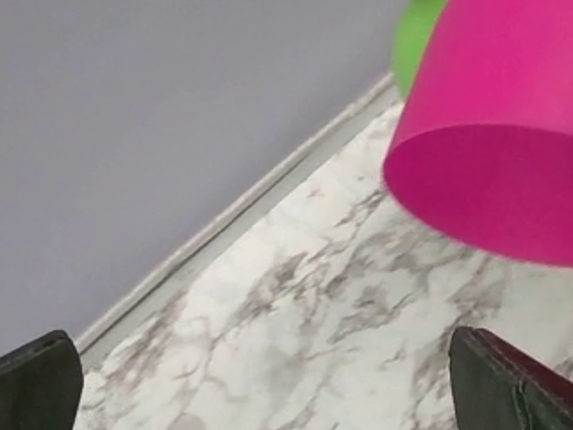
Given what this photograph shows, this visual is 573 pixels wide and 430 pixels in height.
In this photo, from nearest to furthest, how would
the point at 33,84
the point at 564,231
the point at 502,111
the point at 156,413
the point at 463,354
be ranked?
the point at 463,354 < the point at 502,111 < the point at 564,231 < the point at 33,84 < the point at 156,413

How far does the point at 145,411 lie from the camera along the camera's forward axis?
69.8cm

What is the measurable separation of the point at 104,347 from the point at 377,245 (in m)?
0.32

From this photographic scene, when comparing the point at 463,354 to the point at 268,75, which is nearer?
the point at 463,354

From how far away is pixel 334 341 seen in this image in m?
0.65

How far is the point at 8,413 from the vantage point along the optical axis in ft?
0.36

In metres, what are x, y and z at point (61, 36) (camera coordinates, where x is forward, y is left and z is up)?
(0.560, 0.177, 0.140)

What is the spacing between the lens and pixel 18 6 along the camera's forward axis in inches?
20.77

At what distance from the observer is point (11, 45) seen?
0.54 meters

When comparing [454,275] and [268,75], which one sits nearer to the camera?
[454,275]

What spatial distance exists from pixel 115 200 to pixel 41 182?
0.08 m

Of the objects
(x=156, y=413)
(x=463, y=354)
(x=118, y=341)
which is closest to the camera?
(x=463, y=354)

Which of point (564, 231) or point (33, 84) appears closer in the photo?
point (564, 231)

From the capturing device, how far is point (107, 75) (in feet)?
1.98

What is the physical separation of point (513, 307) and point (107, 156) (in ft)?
1.28

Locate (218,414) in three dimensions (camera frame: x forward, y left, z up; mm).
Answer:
(662, 65, -192)

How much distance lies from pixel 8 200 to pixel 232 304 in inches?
9.30

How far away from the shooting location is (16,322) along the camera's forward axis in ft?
2.36

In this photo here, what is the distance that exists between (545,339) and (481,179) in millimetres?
396

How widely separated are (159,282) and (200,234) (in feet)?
0.23

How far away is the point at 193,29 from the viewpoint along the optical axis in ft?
2.04

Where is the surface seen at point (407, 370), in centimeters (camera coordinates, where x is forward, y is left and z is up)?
(60.8, -10.7, -13.7)

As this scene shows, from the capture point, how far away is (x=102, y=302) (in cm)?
76.9
